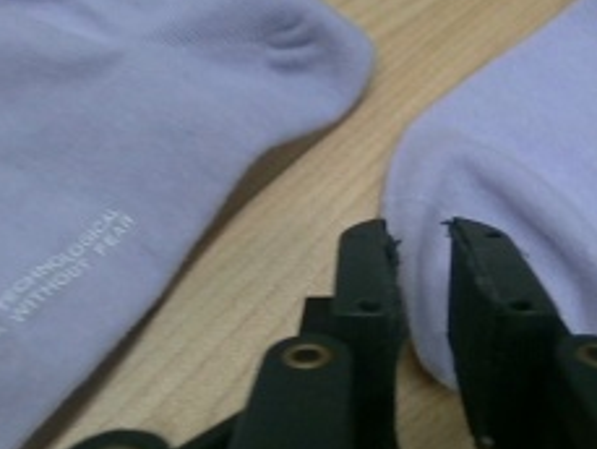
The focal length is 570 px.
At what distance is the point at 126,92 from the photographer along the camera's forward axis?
0.134 m

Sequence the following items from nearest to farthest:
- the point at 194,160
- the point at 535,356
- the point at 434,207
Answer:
the point at 535,356, the point at 434,207, the point at 194,160

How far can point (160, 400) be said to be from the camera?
114 mm

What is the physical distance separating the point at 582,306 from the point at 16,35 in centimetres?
13.6

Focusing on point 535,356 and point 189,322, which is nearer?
point 535,356

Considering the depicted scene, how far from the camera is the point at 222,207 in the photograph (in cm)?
12.8

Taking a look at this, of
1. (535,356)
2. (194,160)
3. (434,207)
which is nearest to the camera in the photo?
(535,356)

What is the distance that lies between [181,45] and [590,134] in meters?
0.101

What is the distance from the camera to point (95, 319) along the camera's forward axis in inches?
4.60

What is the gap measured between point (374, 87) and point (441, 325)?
0.068 m

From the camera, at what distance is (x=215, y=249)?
0.126m

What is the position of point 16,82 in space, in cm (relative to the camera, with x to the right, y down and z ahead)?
(-6.2, -3.2, 13.4)

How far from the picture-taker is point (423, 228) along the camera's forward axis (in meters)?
0.103

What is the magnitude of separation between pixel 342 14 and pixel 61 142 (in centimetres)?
7.6

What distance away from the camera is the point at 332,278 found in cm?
12.2

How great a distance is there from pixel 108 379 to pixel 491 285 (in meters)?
0.079

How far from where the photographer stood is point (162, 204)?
0.126 meters

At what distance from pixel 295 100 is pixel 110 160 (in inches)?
1.70

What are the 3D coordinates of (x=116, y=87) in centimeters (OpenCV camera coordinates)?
(-4.1, -3.1, 13.4)

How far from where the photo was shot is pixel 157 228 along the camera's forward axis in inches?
4.89

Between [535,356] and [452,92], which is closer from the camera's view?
[535,356]

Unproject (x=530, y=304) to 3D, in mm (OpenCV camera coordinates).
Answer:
(30, 10, 71)
